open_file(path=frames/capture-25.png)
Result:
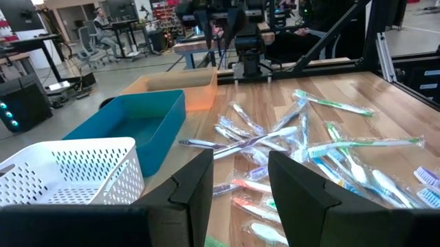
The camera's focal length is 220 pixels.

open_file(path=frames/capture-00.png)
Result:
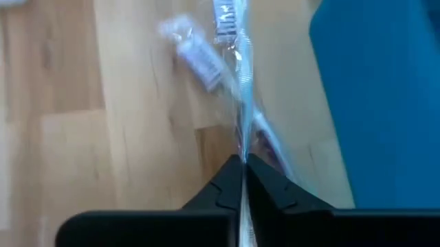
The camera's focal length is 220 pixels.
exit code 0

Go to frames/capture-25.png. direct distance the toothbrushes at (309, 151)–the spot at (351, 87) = 0.368 m
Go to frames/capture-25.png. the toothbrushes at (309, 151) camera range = 0.348 m
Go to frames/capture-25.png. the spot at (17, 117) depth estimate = 2.645 m
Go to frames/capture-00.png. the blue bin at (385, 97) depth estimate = 0.102 m
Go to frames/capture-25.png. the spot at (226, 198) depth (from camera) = 0.322 m
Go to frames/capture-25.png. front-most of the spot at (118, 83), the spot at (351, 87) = The spot at (351, 87)
